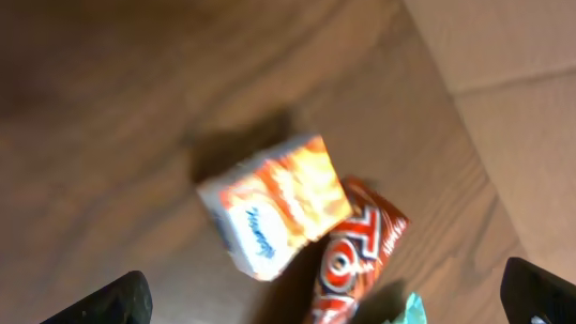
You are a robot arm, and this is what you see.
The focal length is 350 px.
Where does the packet at pixel (276, 202) sit laterally compared with the fingertips? Answer in m.
0.022 to the left
After a 0.2 m push forward along its pointing axis, is the end effector still shy of the packet at pixel (276, 202)?
No.
